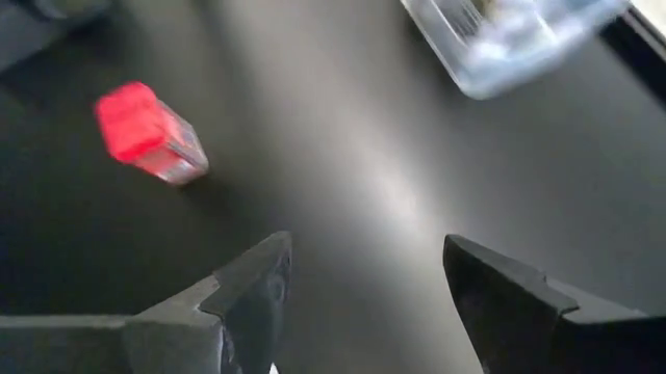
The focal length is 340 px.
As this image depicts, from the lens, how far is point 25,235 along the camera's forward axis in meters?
0.357

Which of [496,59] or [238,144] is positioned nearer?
[496,59]

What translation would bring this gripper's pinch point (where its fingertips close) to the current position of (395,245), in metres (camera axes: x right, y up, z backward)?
(0.045, -0.035, -0.210)

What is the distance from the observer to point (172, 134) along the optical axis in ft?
0.973

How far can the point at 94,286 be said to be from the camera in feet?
1.097

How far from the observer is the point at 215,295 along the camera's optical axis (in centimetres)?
6.5

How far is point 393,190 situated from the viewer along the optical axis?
0.334 meters

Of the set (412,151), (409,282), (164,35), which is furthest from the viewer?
(164,35)

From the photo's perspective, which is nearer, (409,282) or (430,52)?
(409,282)

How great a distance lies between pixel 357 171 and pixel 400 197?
0.050 metres

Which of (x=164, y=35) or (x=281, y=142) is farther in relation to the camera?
(x=164, y=35)

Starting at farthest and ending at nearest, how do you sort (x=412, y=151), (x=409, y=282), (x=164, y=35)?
(x=164, y=35) → (x=412, y=151) → (x=409, y=282)

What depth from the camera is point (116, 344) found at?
35mm

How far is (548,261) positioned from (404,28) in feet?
0.942

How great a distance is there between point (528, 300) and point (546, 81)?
0.364 m

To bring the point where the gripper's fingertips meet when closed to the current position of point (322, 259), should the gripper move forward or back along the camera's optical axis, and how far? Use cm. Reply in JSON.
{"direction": "forward", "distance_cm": 21.3}

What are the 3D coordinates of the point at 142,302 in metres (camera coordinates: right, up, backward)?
(-0.190, -0.110, -0.325)

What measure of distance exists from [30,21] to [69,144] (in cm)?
15.6

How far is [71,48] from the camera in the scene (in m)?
0.422

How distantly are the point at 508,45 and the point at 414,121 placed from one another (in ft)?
0.389

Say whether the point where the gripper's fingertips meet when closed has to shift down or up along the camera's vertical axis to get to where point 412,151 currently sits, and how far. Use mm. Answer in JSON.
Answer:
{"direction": "up", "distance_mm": 58}

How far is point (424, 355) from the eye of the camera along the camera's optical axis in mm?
292

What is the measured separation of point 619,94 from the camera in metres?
0.340

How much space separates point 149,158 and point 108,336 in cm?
29.6

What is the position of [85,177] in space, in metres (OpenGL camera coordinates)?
(-0.278, 0.014, -0.369)

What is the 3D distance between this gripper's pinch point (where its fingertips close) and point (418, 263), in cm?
22.0

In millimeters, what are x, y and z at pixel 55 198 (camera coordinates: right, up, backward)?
(-309, -10, -366)
